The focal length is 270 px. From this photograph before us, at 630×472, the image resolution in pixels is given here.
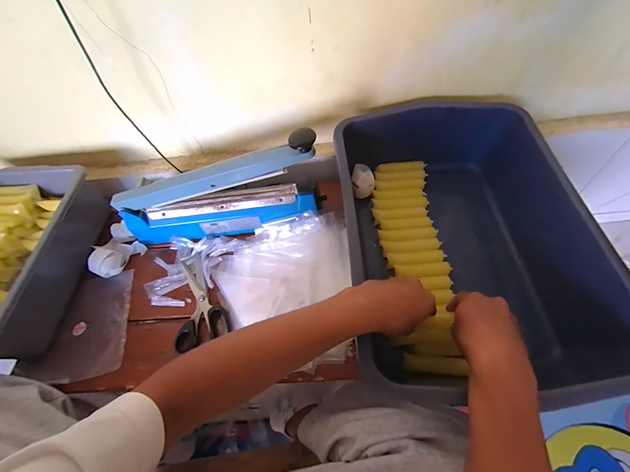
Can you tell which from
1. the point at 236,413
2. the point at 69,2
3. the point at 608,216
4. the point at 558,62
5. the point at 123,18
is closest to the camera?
the point at 69,2

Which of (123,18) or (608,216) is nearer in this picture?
(123,18)

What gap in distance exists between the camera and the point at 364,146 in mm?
588

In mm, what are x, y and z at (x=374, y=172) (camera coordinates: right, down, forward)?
(134, -144, 617)

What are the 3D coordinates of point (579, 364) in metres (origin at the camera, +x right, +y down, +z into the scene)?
(0.384, 0.187, 0.399)

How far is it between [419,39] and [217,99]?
0.401 metres

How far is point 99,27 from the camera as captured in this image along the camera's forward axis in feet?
1.425

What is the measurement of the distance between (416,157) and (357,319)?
451 mm

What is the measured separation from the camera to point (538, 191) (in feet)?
1.568

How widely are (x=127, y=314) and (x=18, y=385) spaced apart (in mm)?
169

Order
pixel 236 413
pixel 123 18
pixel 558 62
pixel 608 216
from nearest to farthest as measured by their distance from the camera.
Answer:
1. pixel 123 18
2. pixel 558 62
3. pixel 236 413
4. pixel 608 216

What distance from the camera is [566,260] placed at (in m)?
0.424

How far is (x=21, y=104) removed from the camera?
0.605 metres

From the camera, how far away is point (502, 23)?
466 millimetres

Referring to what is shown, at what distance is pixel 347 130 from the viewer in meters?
0.549

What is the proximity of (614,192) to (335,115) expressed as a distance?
848mm

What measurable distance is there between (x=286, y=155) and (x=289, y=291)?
24.6 cm

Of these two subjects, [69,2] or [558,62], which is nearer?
[69,2]

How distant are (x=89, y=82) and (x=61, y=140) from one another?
0.251 metres

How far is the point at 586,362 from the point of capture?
1.279ft

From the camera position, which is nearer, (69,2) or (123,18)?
(69,2)

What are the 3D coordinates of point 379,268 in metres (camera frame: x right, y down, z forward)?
(0.122, 0.063, 0.521)

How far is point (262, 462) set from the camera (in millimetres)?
528
